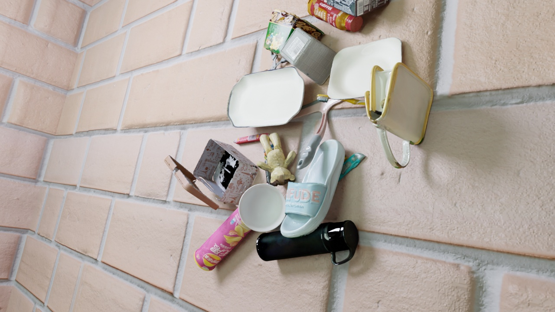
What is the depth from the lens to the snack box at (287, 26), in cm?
105.8
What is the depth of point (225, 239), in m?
1.03
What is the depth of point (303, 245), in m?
0.85
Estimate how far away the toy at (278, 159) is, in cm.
102.4
